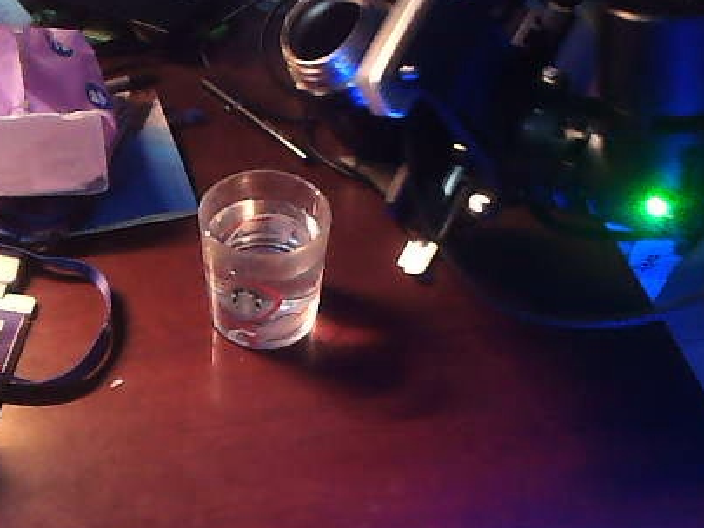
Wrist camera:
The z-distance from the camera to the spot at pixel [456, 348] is 52.9 cm.
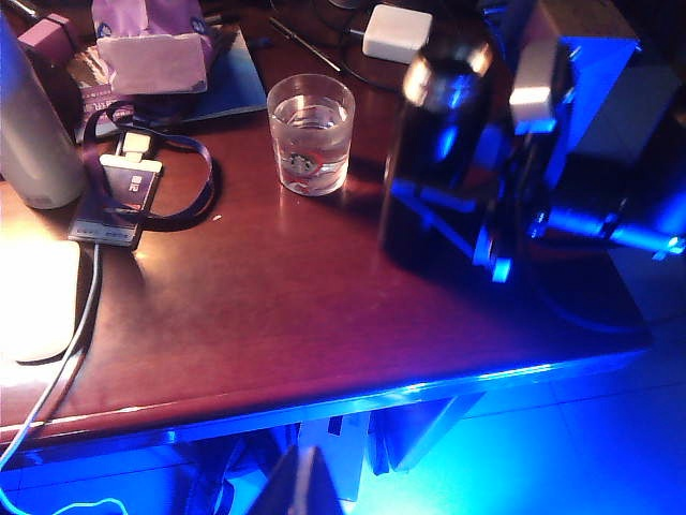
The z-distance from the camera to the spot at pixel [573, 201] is 34.0 cm.
